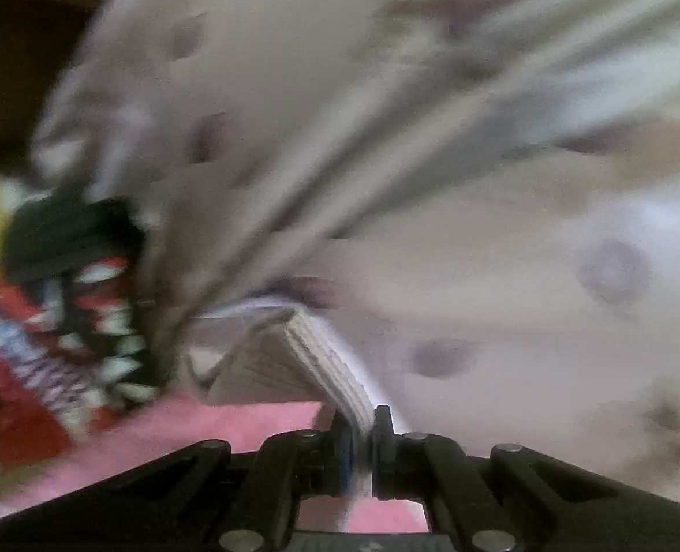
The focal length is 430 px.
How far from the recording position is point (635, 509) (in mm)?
54

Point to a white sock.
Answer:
(312, 359)

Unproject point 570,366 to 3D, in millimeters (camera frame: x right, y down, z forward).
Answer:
(272, 103, 450)

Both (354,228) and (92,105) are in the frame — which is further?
(92,105)

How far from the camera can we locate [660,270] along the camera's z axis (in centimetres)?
38.7

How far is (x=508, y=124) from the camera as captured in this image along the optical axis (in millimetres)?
357

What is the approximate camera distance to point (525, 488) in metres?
0.070

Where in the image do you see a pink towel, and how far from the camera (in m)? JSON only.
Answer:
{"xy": [236, 425], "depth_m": 0.293}

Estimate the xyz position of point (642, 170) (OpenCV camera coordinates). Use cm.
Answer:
(29.0, -11.2, 33.7)

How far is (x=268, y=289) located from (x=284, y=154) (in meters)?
0.151

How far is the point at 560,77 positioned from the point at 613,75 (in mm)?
54

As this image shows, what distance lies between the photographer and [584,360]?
0.442 m

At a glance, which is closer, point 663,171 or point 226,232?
point 663,171

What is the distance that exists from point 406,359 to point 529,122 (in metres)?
0.310

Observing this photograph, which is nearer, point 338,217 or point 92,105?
point 338,217

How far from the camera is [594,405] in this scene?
446 mm

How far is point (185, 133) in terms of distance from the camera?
0.521 metres

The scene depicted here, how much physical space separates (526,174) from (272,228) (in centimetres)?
26.1

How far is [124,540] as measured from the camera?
0.052 meters
